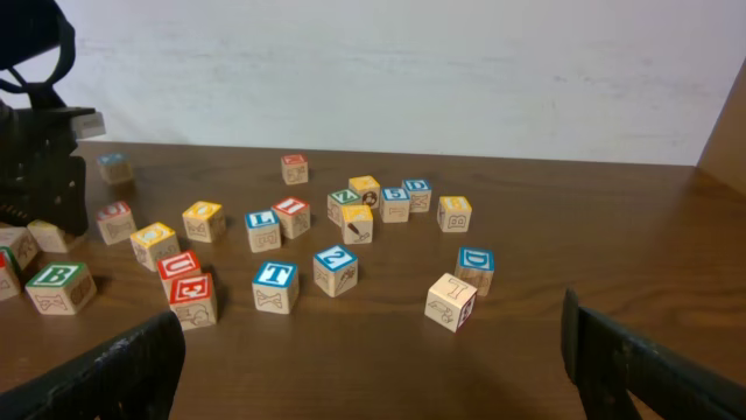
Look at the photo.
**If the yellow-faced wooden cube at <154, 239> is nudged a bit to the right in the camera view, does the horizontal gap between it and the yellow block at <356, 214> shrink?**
Yes

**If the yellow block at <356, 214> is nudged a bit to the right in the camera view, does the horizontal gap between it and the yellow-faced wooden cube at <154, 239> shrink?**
No

